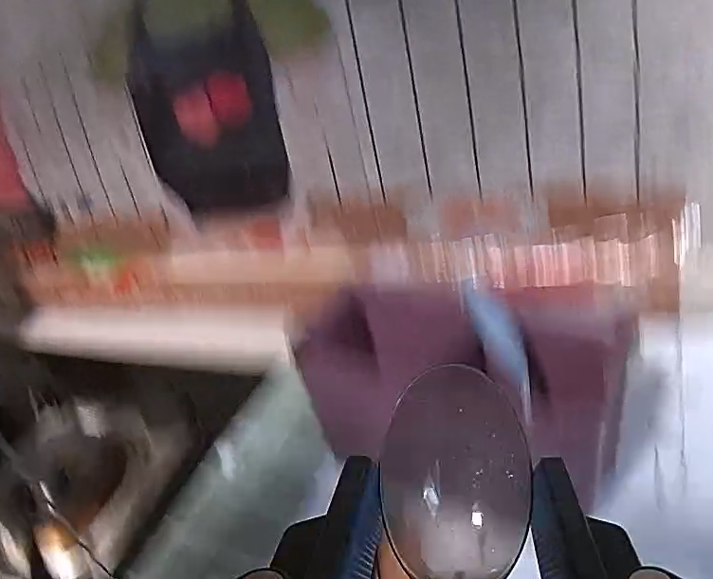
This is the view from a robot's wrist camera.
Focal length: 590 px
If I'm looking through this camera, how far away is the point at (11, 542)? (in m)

about 0.369 metres

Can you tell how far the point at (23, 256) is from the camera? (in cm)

about 72.9 centimetres

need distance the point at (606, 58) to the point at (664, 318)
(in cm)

about 21.2 centimetres

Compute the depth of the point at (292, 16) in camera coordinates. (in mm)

about 420 millimetres

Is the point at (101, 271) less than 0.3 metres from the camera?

no

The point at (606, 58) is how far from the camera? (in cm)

about 35.2 centimetres

